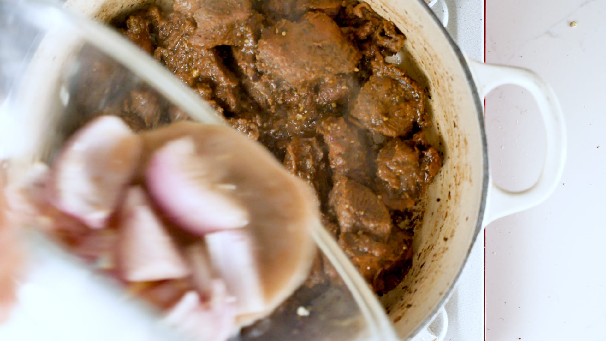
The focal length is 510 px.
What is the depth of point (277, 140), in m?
0.335
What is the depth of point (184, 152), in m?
0.229
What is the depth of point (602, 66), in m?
0.380
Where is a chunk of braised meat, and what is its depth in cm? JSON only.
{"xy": [306, 50], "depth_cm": 31.8}
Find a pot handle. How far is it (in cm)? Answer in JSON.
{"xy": [553, 133], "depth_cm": 27.4}
